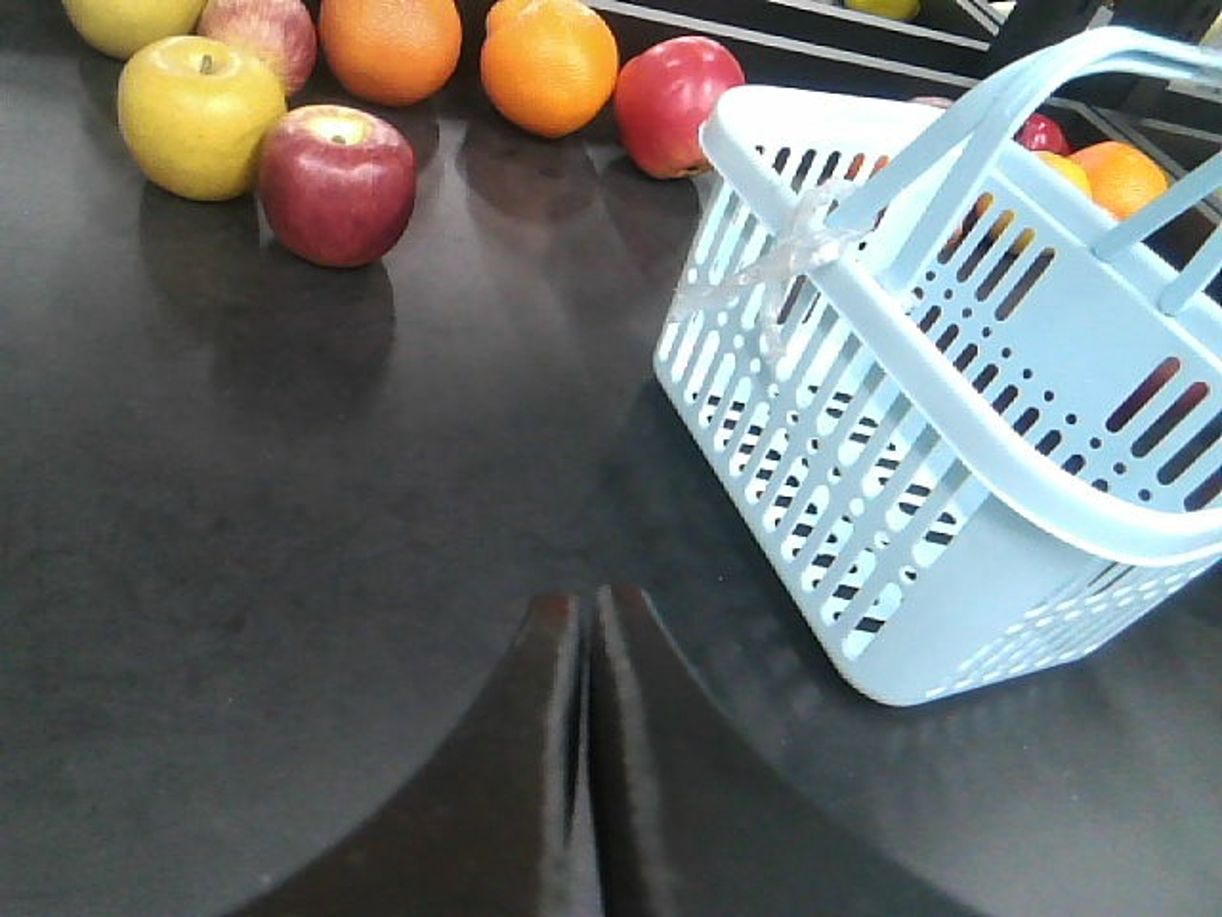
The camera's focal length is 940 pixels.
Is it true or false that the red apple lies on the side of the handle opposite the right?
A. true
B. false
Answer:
A
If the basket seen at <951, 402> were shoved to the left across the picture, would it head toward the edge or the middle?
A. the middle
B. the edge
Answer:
A
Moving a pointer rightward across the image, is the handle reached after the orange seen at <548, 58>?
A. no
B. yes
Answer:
B
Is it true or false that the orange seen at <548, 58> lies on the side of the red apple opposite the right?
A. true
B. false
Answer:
B
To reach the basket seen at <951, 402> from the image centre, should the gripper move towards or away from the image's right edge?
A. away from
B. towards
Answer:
B
